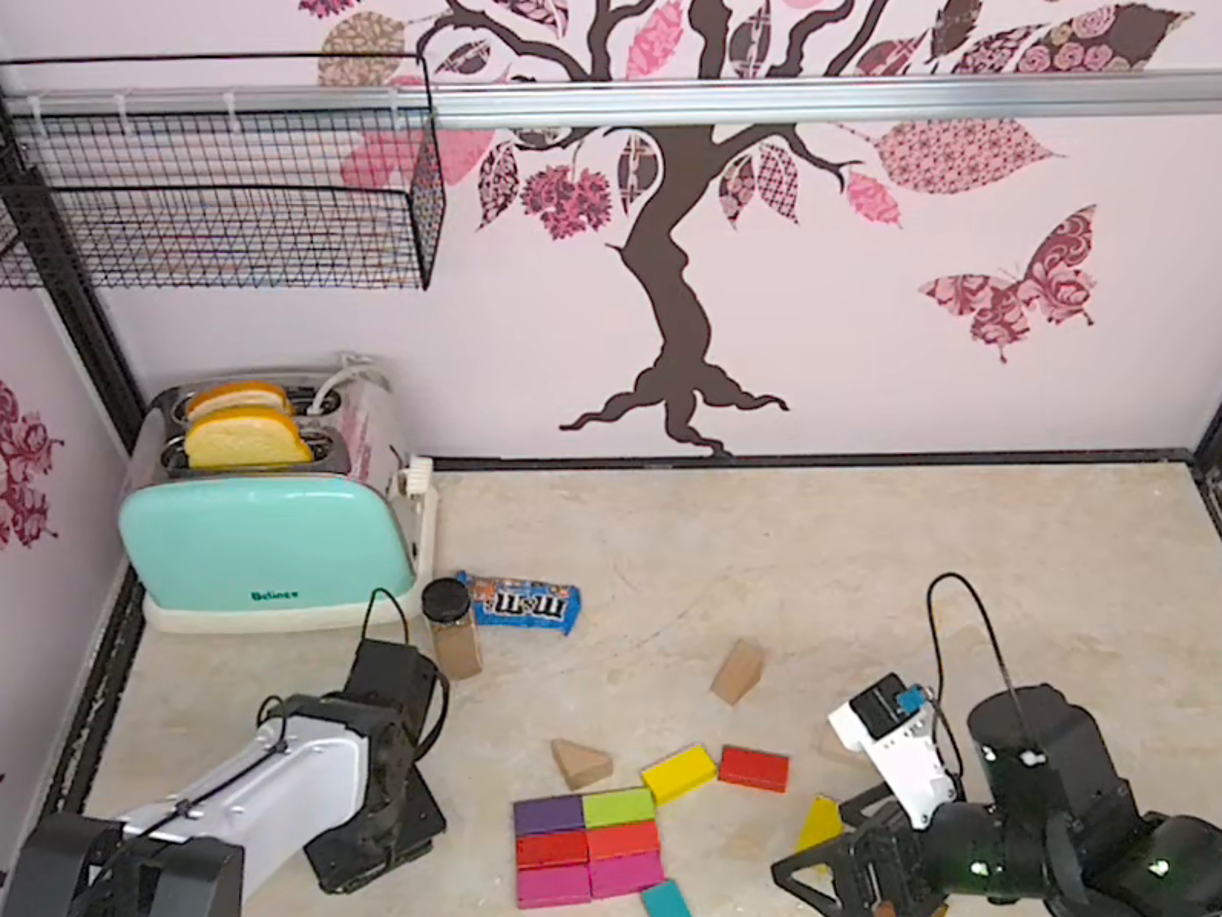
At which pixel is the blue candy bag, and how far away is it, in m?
(506, 601), 1.100 m
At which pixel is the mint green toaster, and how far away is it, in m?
(267, 494), 0.970 m
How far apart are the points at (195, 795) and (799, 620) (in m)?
0.670
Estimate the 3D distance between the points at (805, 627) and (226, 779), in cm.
65.6
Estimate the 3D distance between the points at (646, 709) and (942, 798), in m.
0.374
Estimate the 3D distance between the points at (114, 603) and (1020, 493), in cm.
98.0
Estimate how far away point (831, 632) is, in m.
1.092
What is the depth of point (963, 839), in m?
0.677
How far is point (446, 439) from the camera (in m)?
1.267
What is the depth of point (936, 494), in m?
1.213
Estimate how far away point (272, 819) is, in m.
0.565
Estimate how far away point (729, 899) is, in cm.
91.4
